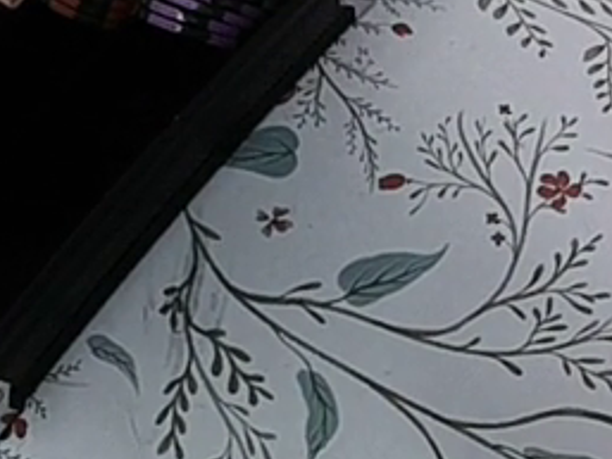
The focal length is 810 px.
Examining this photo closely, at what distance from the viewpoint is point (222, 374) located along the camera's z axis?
0.755 feet

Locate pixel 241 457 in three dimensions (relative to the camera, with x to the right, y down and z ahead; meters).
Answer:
(-0.018, 0.063, 0.218)

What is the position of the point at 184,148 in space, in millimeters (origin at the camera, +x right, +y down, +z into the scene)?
(-36, -24, 238)

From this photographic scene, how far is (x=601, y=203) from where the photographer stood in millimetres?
235

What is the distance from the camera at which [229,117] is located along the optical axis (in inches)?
9.83

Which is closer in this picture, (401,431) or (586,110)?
(401,431)

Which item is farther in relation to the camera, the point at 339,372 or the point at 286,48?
the point at 286,48

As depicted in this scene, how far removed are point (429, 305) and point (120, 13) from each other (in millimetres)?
141

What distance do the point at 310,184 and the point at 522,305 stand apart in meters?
0.07

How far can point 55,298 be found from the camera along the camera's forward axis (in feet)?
0.73

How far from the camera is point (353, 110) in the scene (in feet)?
0.86

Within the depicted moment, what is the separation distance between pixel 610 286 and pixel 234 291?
111 mm

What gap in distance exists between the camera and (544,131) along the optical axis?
0.817 feet

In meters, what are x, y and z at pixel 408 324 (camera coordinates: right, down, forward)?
(0.029, 0.027, 0.228)

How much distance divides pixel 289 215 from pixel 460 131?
0.06 metres

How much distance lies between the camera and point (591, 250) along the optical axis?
0.23 m

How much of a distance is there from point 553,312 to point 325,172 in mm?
83

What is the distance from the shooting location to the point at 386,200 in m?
0.25

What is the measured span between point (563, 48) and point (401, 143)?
0.220ft

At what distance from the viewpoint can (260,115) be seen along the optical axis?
0.863 feet
